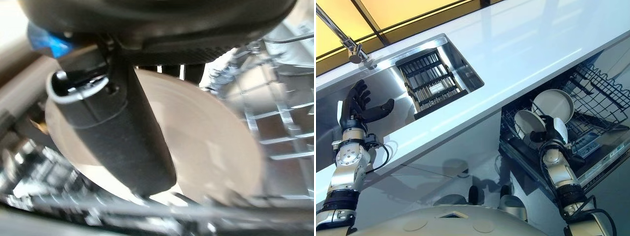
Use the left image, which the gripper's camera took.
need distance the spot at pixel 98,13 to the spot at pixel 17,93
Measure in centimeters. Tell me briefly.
Around 16.4 centimeters.
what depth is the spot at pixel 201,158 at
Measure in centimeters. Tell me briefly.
Approximately 13.2 centimeters.
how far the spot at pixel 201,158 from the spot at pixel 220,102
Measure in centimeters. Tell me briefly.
Close to 5.2 centimeters.
